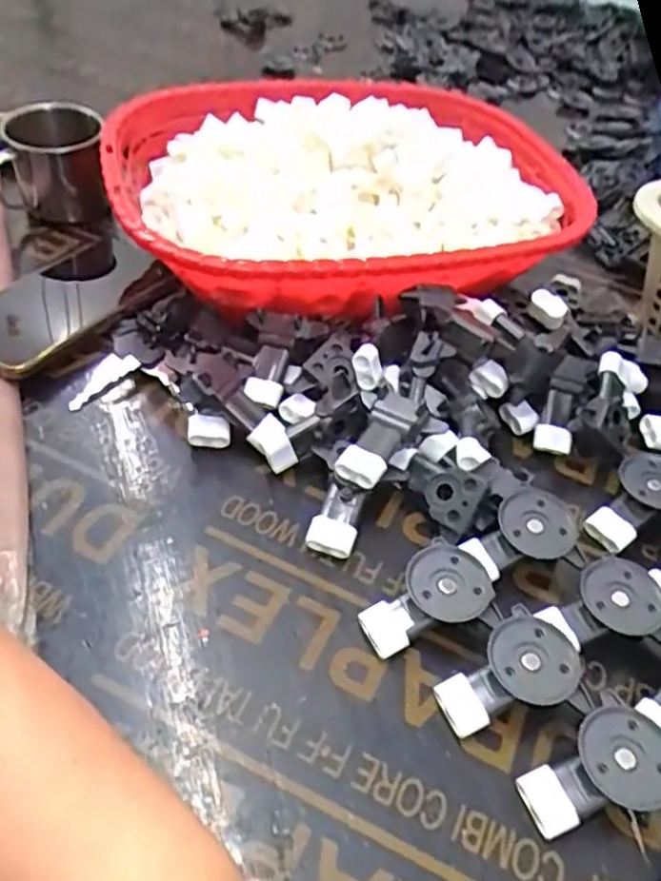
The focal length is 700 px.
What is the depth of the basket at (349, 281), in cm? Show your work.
Edges: (107, 196), (594, 196)
Physical size ≈ 38.8 cm
Size in the image = 594 − 107 = 487 px
Distance = focal length × physical size / size in the image = 700 × 38.8 / 487 = 55.8 cm
